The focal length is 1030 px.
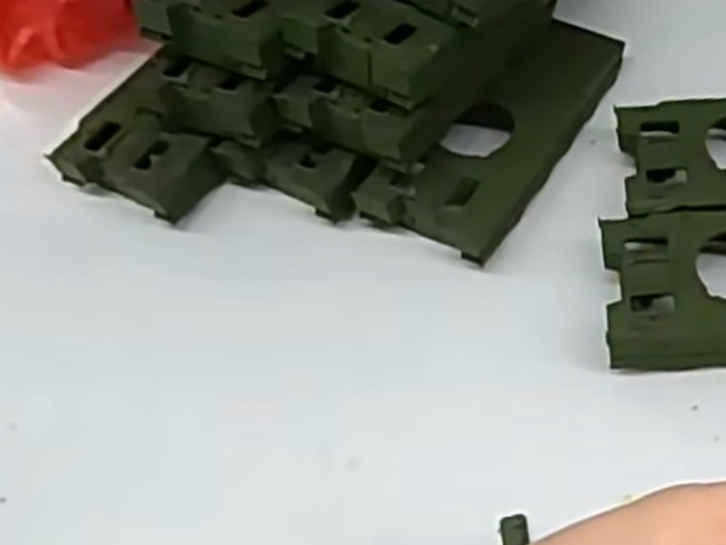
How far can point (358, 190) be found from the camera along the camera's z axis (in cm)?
33.5

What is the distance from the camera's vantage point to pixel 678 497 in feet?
0.54

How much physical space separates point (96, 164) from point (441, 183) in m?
0.11

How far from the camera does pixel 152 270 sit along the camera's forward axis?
1.183 feet

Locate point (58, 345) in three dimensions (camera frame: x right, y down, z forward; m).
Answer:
(-0.086, 0.022, 0.351)

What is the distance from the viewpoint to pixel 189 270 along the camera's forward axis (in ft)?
1.17

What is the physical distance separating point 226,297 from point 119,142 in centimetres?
6.3

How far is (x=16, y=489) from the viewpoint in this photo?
326 millimetres

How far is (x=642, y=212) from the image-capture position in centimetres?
30.6

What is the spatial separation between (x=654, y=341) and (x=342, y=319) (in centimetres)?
10.1

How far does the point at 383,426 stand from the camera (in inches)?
12.29

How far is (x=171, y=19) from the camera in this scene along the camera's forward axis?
1.102 feet

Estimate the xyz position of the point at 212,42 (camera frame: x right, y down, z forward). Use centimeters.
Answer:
(-4.2, -7.0, 33.5)

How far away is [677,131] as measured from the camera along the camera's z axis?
0.32m

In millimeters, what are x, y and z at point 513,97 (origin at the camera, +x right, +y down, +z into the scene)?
(51, -59, 342)
